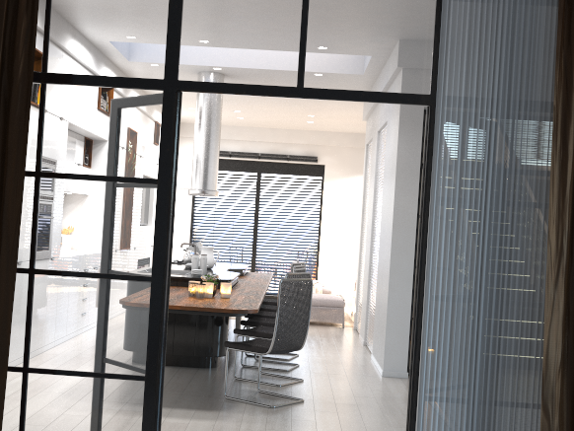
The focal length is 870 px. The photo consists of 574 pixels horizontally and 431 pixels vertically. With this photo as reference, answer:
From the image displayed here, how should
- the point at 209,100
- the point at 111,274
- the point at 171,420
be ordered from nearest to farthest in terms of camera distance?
the point at 111,274, the point at 171,420, the point at 209,100

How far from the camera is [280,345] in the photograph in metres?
6.93

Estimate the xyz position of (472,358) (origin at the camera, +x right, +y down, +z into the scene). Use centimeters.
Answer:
(91, 70, 428)

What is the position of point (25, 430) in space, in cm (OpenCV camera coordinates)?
(-139, 114, 457)

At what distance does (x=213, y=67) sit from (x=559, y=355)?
2.24 metres

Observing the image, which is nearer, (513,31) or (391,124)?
(513,31)

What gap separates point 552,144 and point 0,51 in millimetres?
2692

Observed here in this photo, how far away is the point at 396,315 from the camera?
8.73 meters

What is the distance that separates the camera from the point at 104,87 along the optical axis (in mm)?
4589

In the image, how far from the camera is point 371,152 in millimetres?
12133

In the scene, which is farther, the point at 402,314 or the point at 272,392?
the point at 402,314

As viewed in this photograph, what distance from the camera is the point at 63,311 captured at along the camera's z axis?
15.0 ft

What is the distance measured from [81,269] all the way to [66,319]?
272mm

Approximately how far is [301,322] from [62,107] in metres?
3.16

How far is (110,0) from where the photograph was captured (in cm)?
460

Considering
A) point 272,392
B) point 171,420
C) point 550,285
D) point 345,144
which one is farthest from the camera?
point 345,144

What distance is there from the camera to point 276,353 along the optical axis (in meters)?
6.96

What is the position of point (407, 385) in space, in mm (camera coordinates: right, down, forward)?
(1145, 1611, 8315)

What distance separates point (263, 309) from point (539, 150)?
6.28 m

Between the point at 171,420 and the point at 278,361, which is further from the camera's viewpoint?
the point at 278,361

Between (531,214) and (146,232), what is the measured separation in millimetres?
1949

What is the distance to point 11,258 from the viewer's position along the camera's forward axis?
4.18 m

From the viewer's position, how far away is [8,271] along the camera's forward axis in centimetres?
418
